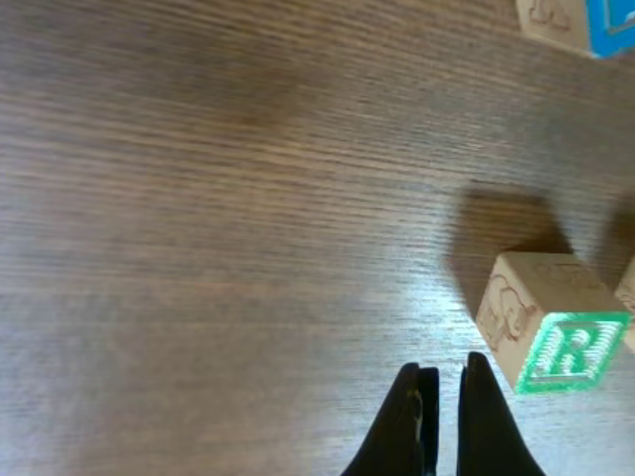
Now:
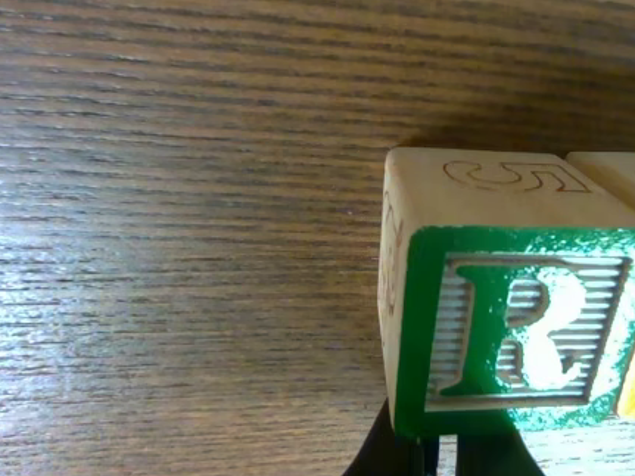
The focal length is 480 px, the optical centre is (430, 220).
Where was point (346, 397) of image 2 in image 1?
hidden
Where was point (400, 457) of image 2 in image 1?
on the gripper
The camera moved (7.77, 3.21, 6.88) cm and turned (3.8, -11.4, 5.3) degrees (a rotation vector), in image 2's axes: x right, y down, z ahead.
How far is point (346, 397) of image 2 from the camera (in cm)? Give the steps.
In image 1: hidden, so can't triangulate
Depth by eye ≈ 9.6 cm
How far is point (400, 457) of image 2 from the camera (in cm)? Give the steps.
In image 1: it moves with the camera, so can't triangulate
Depth by eye ≈ 6.2 cm
